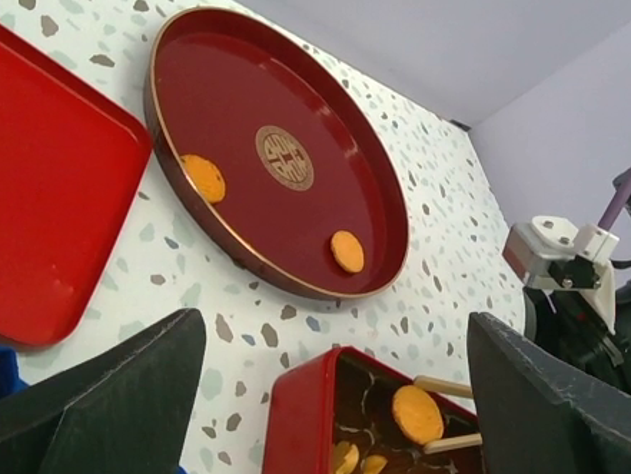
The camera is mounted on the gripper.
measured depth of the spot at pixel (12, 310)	296 mm.
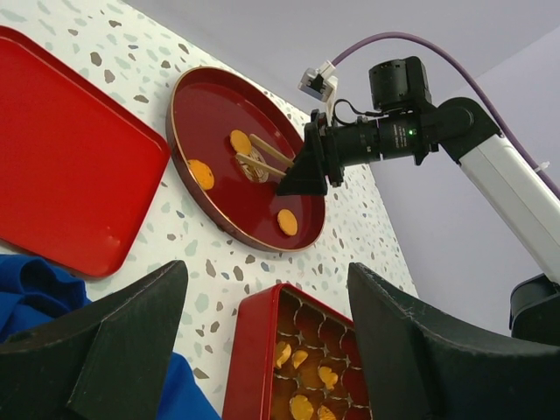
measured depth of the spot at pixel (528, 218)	377 mm.
